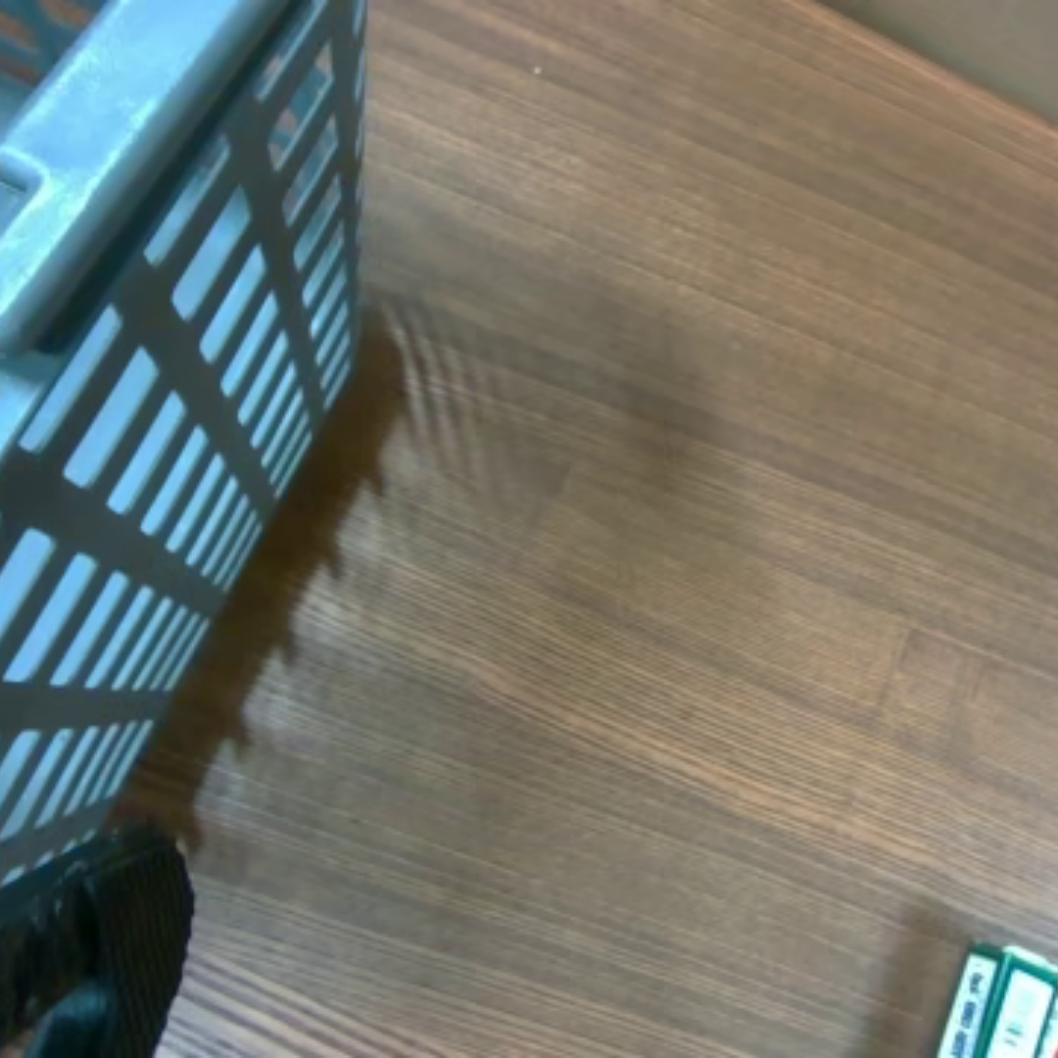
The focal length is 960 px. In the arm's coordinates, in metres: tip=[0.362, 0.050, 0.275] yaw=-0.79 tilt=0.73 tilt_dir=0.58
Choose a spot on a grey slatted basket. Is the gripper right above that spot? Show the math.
Grey slatted basket: at (48, 189)
Where the gripper would land: (526, 800)
Gap right in the picture ≈ -0.070 m
Gap up in the picture ≈ 0.073 m
Picture right, in the arm's axes = (cos(yaw), sin(yaw)) = (cos(-0.79), sin(-0.79)) = (0.704, -0.710)
Picture up, in the arm's axes = (-sin(yaw), cos(yaw)) = (0.710, 0.704)
Move = gap right · picture right + gap up · picture up = -0.070 · (0.704, -0.710) + 0.073 · (0.710, 0.704) = (0.003, 0.101) m
Goal = tip + move = (0.362, 0.050) + (0.003, 0.101) = (0.365, 0.151) m
Distance to move = √(0.003² + 0.101²) = 0.101 m
Lined up (within 0.02 m)? 0.101 ≥ 0.02, so no
